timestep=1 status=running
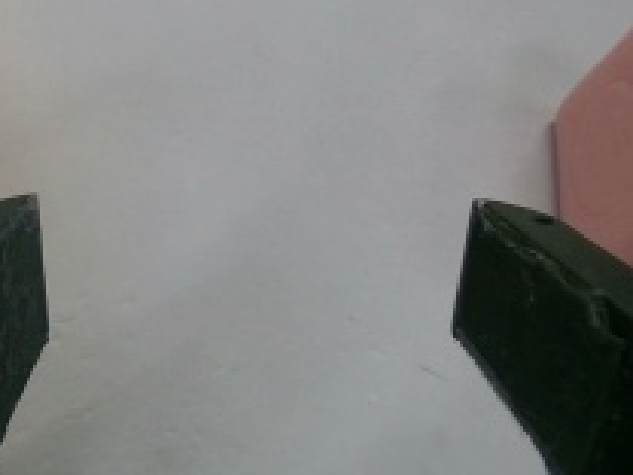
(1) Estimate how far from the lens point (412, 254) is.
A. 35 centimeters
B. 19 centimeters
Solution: B.
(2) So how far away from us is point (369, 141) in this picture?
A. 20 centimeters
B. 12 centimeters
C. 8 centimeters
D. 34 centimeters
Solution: A.
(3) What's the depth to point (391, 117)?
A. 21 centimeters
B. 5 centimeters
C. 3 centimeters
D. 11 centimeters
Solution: A.
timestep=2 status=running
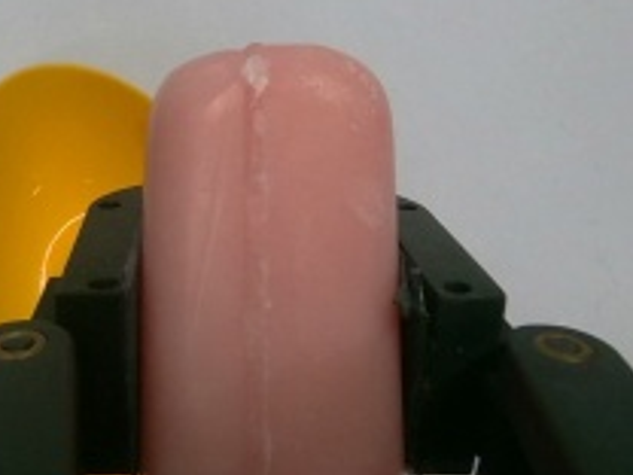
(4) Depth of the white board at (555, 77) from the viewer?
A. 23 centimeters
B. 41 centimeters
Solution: A.
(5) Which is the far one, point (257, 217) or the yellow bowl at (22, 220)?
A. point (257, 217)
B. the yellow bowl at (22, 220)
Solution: B.
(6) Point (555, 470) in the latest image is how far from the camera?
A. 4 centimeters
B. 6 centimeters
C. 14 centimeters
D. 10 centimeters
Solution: B.
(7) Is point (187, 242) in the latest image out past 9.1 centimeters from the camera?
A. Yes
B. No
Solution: B.
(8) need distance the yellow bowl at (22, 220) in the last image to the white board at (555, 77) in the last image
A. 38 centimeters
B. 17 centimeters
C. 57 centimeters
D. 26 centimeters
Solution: B.
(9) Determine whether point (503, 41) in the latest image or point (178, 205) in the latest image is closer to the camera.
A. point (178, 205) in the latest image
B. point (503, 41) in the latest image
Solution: A.
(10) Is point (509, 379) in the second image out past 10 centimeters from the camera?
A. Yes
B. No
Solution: B.
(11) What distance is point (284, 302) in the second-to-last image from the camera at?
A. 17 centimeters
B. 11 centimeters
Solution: A.
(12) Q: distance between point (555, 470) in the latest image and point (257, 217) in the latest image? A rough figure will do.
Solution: 4 centimeters
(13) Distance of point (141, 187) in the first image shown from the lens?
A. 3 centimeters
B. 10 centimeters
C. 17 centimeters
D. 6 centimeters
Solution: C.
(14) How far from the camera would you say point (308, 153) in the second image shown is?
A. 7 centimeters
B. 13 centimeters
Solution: A.
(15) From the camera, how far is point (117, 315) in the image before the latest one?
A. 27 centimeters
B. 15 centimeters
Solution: B.
